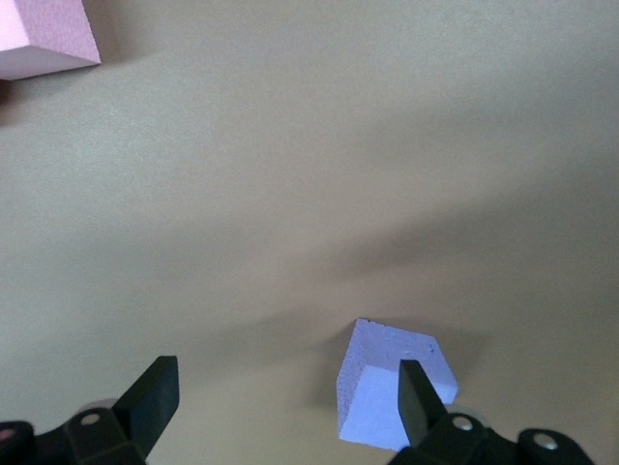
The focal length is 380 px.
How far left or right should I steer the arm to line up with the soft-edged purple foam cube at (368, 417)? A rough figure will do. -> 5 centimetres to the right
How far left or right should I steer the arm to line up with the pale purple foam cube at (45, 34)? A rough figure will do. -> 13 centimetres to the left
Give me the depth of the pale purple foam cube at (45, 34). A rough figure will do. -> 19 centimetres
